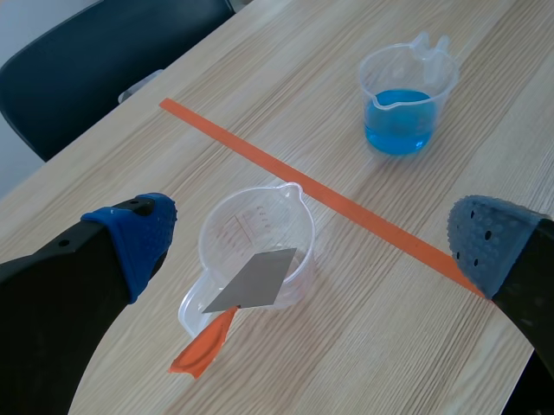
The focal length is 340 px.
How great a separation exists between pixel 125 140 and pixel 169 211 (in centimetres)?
42.5

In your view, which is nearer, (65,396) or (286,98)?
(65,396)

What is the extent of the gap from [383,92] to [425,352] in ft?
0.919

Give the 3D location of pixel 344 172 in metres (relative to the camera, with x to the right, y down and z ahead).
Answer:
(0.073, -0.047, 0.385)

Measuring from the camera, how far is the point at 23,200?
453mm

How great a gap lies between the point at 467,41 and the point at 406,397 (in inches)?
18.26

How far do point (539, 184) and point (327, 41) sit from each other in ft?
1.162

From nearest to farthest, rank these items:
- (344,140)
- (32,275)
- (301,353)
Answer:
(32,275) < (301,353) < (344,140)

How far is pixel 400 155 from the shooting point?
38.0 centimetres

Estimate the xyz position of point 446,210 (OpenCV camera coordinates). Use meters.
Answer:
(0.167, -0.003, 0.340)

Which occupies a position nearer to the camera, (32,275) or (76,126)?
(32,275)

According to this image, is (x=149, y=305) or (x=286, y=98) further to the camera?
(x=286, y=98)

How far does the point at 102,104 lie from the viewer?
23.44 inches

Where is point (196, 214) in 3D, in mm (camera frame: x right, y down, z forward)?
(-96, 1, 390)

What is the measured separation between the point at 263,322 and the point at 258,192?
0.121m

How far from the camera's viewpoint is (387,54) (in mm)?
358

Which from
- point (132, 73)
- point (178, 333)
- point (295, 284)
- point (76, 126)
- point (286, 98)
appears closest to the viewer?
point (295, 284)

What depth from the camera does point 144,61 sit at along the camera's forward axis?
0.615 metres

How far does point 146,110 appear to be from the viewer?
20.02 inches

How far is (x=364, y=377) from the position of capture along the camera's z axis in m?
0.275

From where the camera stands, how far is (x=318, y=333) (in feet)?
0.980

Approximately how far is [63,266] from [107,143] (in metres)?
0.472

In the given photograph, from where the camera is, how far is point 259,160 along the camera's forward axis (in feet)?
1.367
